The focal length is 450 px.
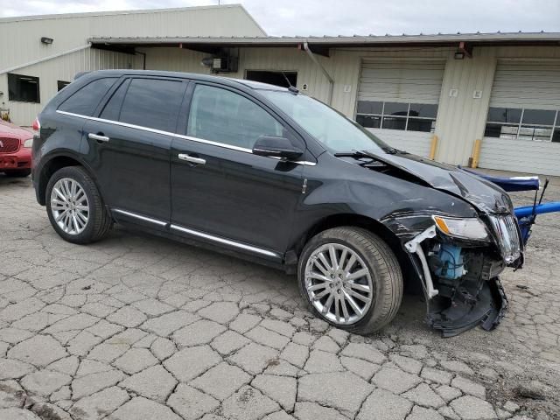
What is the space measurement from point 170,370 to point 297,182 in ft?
5.11

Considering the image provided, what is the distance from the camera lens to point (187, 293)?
370cm

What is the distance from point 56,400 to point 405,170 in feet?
8.30

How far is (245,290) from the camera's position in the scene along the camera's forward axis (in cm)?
383

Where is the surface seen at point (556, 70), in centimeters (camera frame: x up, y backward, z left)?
(382, -1236, -756)

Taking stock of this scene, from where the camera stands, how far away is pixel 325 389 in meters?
2.58

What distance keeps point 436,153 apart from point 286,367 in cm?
1252

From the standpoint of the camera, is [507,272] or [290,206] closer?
[290,206]

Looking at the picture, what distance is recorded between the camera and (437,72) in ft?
45.3

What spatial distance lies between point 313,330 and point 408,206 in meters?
1.11

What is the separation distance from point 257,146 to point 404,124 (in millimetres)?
12386

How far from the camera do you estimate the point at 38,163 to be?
4.74 metres

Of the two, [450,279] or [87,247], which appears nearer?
[450,279]

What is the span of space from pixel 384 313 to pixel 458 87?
1211 centimetres

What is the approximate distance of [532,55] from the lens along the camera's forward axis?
488 inches

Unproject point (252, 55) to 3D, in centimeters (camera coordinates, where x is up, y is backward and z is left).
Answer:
(575, -1681, 103)

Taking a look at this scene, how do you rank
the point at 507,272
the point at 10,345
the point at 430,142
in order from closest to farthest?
the point at 10,345
the point at 507,272
the point at 430,142

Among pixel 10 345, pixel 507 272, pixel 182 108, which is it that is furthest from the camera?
pixel 507 272

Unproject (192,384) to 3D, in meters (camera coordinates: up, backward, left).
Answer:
(-0.98, -2.53, 0.49)

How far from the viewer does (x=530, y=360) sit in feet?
9.99

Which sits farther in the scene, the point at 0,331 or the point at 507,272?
the point at 507,272

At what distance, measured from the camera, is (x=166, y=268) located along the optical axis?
4.21 meters

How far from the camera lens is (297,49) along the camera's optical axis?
15.8 meters
